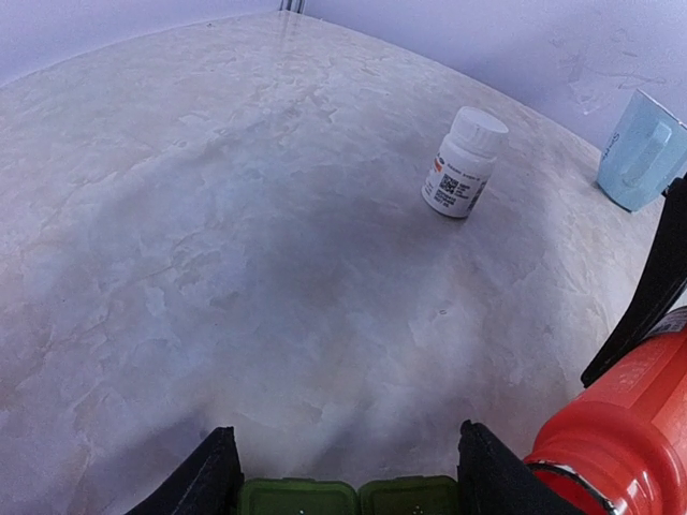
Suppose you tipped the photo onto its side so its top edge faced right. Which of the pale blue mug or the orange bottle seen at x=609, y=453 would sit nearer the left edge?
A. the orange bottle B. the pale blue mug
Answer: A
Cropping in from just one edge, from which edge, top or bottom, would the white pill bottle seen at x=464, y=163 survive longer than the orange bottle seen at x=609, y=453?
A. top B. bottom
Answer: B
If the only one of the orange bottle seen at x=609, y=453 and the pale blue mug left unmoved is the one nearest the lens, is the orange bottle seen at x=609, y=453 left unmoved?
A. no B. yes
Answer: B
If this photo were rotated 180 degrees, would the pale blue mug end up to the left or right of the white pill bottle seen at x=464, y=163?
A. left B. right
Answer: A
When rendering a z-buffer whose values increase with distance from the camera, which has the smaller value, the white pill bottle seen at x=464, y=163 or the orange bottle seen at x=609, y=453?
A. the orange bottle B. the white pill bottle
Answer: A
Is the white pill bottle seen at x=464, y=163 lost if only the left half of the frame is kept?
A. no B. yes
Answer: B
